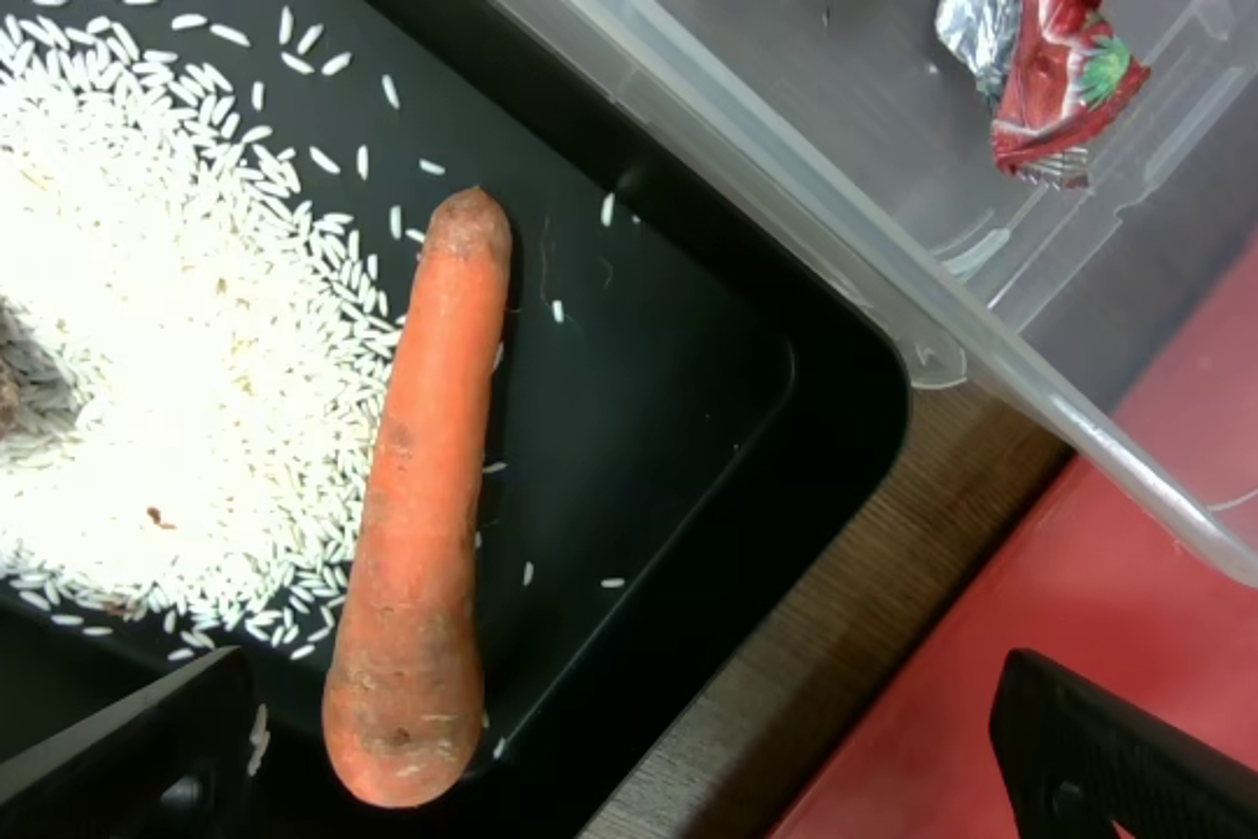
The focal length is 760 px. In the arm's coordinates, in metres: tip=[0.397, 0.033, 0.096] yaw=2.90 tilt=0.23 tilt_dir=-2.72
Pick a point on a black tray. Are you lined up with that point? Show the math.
Black tray: at (702, 406)
Where the gripper would land: (557, 428)
Error right in the image ≈ 0.037 m
Error up in the image ≈ 0.004 m
Image right, in the arm's axes = (cos(yaw), sin(yaw)) = (cos(2.90), sin(2.90)) = (-0.971, 0.239)
Image up, in the arm's axes = (-sin(yaw), cos(yaw)) = (-0.239, -0.971)
Move = error right * image right + error up * image up = 0.037 * (-0.971, 0.239) + 0.004 * (-0.239, -0.971) = (-0.037, 0.005) m
Target = tip + move = (0.397, 0.033) + (-0.037, 0.005) = (0.360, 0.038) m
Distance to move = sqrt((-0.037)^2 + 0.005^2) = 0.037 m
Lined up (within 0.02 m)? 0.037 >= 0.02, so no
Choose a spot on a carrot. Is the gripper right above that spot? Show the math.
Carrot: at (401, 709)
Where the gripper would land: (557, 428)
Error right in the image ≈ -0.039 m
Error up in the image ≈ -0.054 m
Image right, in the arm's axes = (cos(yaw), sin(yaw)) = (cos(2.90), sin(2.90)) = (-0.971, 0.239)
Image up, in the arm's axes = (-sin(yaw), cos(yaw)) = (-0.239, -0.971)
Move = error right * image right + error up * image up = -0.039 * (-0.971, 0.239) + (-0.054) * (-0.239, -0.971) = (0.051, 0.043) m
Target = tip + move = (0.397, 0.033) + (0.051, 0.043) = (0.448, 0.076) m
Distance to move = sqrt(0.051^2 + 0.043^2) = 0.067 m
Lined up (within 0.02 m)? 0.067 >= 0.02, so no
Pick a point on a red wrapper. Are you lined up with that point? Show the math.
Red wrapper: at (1079, 78)
Where the gripper would land: (557, 428)
Error right in the image ≈ 0.108 m
Error up in the image ≈ 0.082 m
Image right, in the arm's axes = (cos(yaw), sin(yaw)) = (cos(2.90), sin(2.90)) = (-0.971, 0.239)
Image up, in the arm's axes = (-sin(yaw), cos(yaw)) = (-0.239, -0.971)
Move = error right * image right + error up * image up = 0.108 * (-0.971, 0.239) + 0.082 * (-0.239, -0.971) = (-0.124, -0.054) m
Target = tip + move = (0.397, 0.033) + (-0.124, -0.054) = (0.273, -0.021) m
Distance to move = sqrt((-0.124)^2 + (-0.054)^2) = 0.135 m
Lined up (within 0.02 m)? 0.135 >= 0.02, so no
